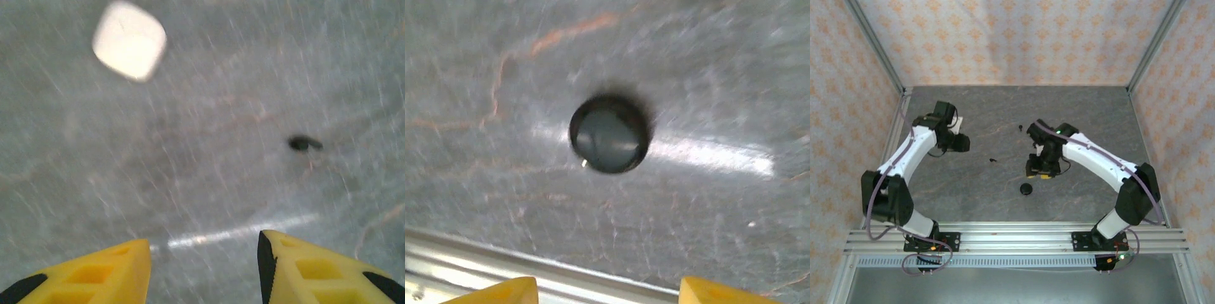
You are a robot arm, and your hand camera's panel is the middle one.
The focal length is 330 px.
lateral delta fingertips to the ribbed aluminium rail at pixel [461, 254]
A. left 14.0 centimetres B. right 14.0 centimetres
A. left 14.0 centimetres
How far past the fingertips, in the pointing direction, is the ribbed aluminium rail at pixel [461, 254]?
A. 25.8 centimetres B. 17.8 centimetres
B. 17.8 centimetres
